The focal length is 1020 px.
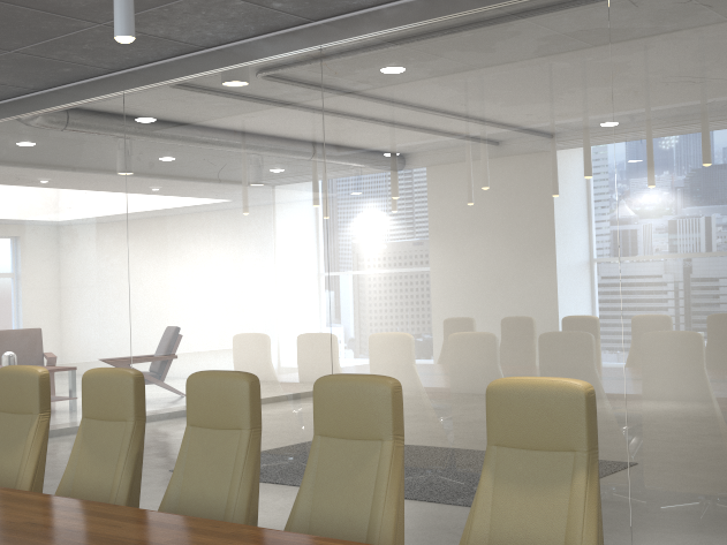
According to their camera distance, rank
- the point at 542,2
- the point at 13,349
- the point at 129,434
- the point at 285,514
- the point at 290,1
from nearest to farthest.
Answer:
1. the point at 129,434
2. the point at 542,2
3. the point at 290,1
4. the point at 285,514
5. the point at 13,349

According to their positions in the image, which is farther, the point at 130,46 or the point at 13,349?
the point at 13,349

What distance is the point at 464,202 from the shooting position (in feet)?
19.5

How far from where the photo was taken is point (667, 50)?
17.0 ft

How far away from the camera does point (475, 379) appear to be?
5910 millimetres

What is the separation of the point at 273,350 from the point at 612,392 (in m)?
2.44

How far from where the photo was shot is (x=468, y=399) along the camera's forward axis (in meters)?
5.94

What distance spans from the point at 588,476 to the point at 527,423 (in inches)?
11.6

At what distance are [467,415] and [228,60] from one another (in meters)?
3.01

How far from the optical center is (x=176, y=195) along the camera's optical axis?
7488mm

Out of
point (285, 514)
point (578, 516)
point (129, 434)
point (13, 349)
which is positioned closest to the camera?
point (578, 516)

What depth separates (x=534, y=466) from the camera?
12.3 feet

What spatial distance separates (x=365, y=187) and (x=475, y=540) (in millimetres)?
3061

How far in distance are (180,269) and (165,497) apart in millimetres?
2951

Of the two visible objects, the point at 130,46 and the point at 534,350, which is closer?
the point at 534,350

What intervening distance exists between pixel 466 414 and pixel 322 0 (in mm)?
2605

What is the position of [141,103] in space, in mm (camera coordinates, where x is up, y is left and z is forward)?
(1282, 1682, 7732)

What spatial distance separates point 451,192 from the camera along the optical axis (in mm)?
6003

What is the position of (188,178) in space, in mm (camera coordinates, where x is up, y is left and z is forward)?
(685, 1269, 7408)

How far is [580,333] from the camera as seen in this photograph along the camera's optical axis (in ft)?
18.0

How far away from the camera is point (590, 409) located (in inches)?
144

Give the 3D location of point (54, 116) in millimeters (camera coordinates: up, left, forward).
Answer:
(1279, 2538, 8408)
